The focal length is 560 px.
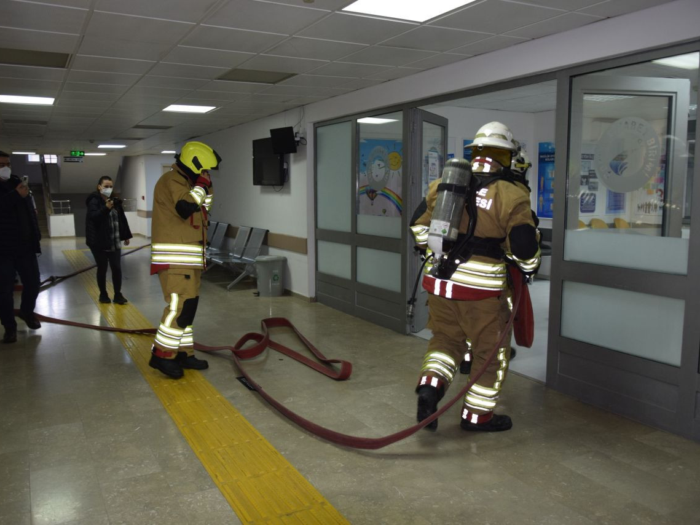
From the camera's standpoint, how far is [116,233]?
273 inches

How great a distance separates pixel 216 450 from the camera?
10.4 ft

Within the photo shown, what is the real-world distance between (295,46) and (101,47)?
1.49 metres

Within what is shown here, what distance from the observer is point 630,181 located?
12.0 ft

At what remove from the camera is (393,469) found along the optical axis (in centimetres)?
296

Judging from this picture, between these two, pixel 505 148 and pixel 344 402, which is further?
pixel 344 402

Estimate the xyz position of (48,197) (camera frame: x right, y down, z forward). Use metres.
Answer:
(-10.61, -2.30, 19.63)

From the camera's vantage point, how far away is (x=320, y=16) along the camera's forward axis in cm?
361

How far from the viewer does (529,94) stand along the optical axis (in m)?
7.04

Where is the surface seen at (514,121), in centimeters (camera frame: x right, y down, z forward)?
(253, -218, 867)

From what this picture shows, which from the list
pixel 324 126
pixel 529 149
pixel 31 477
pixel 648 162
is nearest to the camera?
pixel 31 477

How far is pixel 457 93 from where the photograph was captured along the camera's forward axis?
497cm

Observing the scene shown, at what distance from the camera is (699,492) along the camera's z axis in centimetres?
274

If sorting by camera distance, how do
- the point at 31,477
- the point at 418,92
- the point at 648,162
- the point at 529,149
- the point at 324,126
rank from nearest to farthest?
the point at 31,477 → the point at 648,162 → the point at 418,92 → the point at 324,126 → the point at 529,149

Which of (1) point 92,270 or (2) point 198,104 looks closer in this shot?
(2) point 198,104

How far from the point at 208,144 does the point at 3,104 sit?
14.9ft

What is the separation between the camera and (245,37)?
4.08 metres

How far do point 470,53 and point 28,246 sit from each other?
14.4ft

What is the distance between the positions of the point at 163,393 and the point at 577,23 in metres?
3.82

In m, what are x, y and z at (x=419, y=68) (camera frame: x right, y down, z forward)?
(0.63, -1.77, 5.11)

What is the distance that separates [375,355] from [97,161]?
17.6 m

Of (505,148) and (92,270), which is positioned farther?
(92,270)

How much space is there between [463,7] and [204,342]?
149 inches
